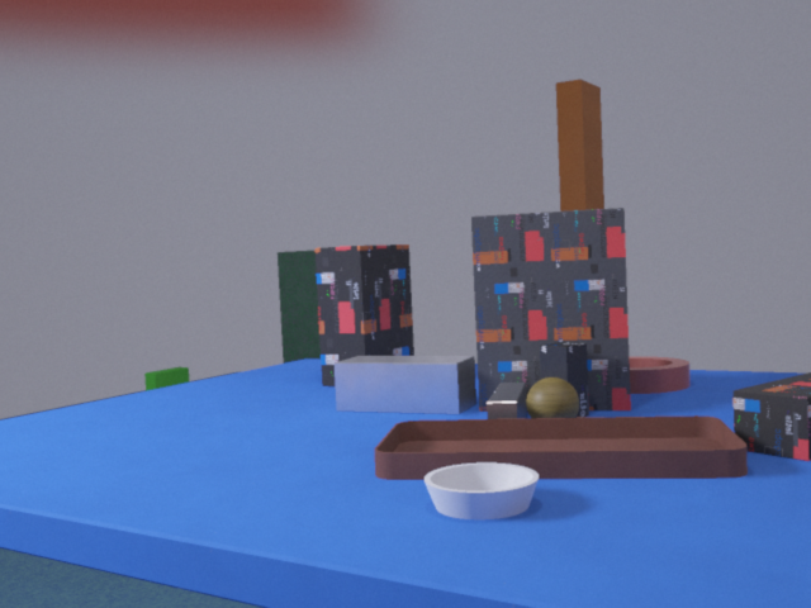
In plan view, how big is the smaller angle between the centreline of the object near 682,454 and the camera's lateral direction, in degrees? 9 deg.
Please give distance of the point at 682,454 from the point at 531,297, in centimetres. 27 cm.
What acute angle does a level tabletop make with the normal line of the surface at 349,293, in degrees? 0 deg.
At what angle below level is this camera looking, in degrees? 3 deg.
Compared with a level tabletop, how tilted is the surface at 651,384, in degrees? 90 deg.
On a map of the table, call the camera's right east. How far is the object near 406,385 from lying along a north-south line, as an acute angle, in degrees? 68 deg.
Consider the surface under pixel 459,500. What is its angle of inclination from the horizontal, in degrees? 70 deg.
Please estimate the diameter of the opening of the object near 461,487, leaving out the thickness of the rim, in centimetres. 6 cm.
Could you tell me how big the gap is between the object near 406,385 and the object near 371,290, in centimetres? 9 cm.
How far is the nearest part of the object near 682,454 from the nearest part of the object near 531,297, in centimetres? 12 cm.
